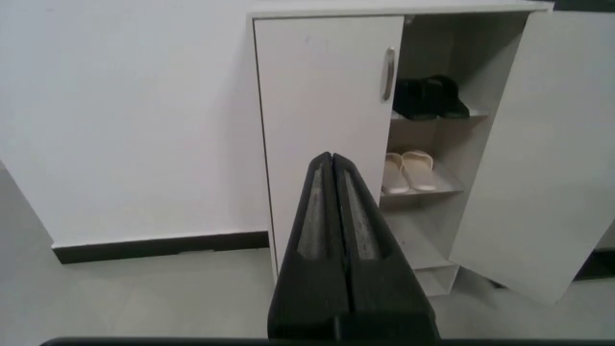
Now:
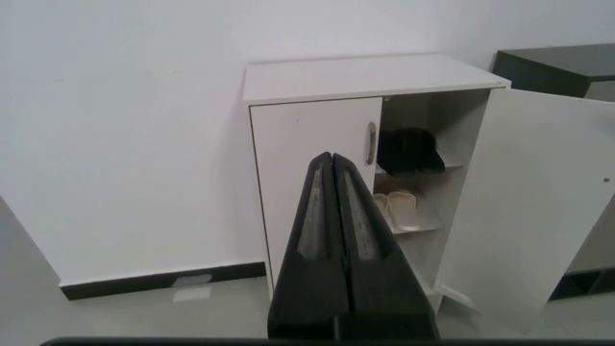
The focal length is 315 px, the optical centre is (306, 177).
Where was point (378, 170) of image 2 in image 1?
[394, 115]
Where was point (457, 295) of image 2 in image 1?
[475, 268]
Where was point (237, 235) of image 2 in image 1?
[240, 200]
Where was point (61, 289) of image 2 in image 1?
[54, 251]
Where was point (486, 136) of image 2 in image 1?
[518, 75]
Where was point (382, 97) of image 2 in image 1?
[405, 17]
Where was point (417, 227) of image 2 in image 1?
[434, 187]
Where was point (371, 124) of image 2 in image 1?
[390, 51]
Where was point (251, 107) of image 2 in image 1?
[255, 21]
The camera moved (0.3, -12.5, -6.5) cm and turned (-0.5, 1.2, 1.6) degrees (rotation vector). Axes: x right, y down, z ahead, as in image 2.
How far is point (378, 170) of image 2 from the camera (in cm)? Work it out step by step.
Match in image 1: (394, 115)
Lens distortion: small
Without the rotation = (394, 115) rotated by (0.5, -1.2, -1.6) degrees = (385, 110)
Disparity in y = 110 - 170 = -60 px
Pixels from centre = 110 - 177 = -67 px
Depth = (focal length × move down - pixels from centre × move ahead) / disparity = (315 × (-12.5) - (-67) × (-6.5)) / (-60) = (-3937.5 - 435.5) / (-60) = -4373 / (-60) = 72.9 cm
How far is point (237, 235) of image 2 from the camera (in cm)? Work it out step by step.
Match in image 1: (240, 200)
Lens distortion: small
Without the rotation = (240, 200) rotated by (0.5, -1.2, -1.6) degrees = (234, 199)
Disparity in y = 199 - 235 = -36 px
Pixels from centre = 199 - 177 = 22 px
Depth = (focal length × move down - pixels from centre × move ahead) / disparity = (315 × (-12.5) - 22 × (-6.5)) / (-36) = (-3937.5 - (-143)) / (-36) = -3794.5 / (-36) = 105.4 cm
